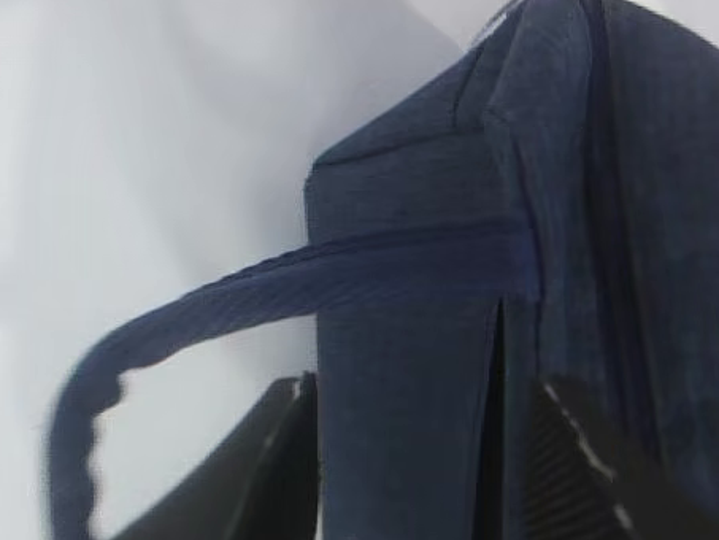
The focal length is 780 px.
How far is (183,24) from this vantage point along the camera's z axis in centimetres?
29.9

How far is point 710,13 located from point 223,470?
347 mm

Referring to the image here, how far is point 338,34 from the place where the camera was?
315 mm

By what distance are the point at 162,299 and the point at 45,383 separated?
1.95 inches

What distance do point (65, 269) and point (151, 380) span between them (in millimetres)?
51

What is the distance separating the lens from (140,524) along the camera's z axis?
0.081 metres

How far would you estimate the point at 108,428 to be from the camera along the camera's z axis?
0.970 ft

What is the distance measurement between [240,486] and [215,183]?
0.228 meters

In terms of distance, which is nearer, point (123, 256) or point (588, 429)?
point (588, 429)

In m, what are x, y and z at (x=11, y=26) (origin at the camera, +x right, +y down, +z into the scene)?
(-0.122, -0.086, 0.281)

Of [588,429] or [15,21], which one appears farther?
[15,21]

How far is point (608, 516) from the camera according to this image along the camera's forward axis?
0.080 m

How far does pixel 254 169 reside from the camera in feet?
1.008

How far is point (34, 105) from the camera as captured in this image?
284 mm

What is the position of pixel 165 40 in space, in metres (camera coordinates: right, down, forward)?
(-0.073, -0.087, 0.296)

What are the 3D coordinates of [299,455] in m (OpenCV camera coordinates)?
(-0.008, 0.024, 0.104)

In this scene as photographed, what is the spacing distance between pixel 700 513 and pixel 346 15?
0.272 metres

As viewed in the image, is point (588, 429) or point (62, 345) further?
point (62, 345)

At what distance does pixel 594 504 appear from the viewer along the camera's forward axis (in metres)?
0.084

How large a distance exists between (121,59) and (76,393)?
0.401 feet

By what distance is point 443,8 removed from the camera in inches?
12.81
